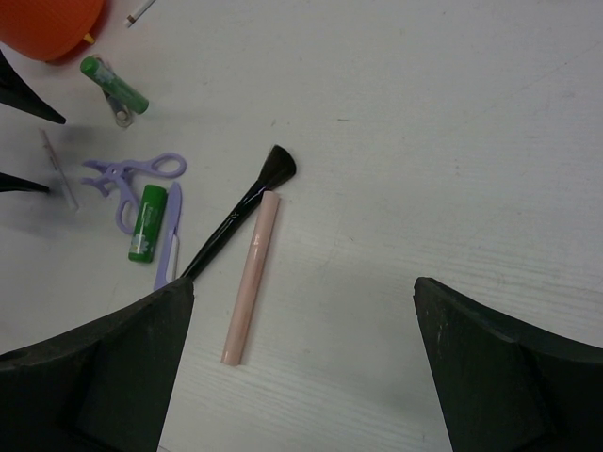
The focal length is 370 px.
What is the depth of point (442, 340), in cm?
11.9
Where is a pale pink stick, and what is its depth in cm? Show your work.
Location: (254, 266)
Endpoints: (229, 364), (272, 192)
Apparent size = √((272 - 229)² + (364 - 192)²) = 177 px
Physical size ≈ 12.7 cm
Depth = focal length · physical size / apparent size = 370 · 12.7 / 177 = 26.5 cm
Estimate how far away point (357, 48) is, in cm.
30.6
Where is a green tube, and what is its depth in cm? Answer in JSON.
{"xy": [92, 68], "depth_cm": 33.2}
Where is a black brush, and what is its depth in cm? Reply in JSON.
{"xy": [279, 169], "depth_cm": 28.7}
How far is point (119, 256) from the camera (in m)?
0.337
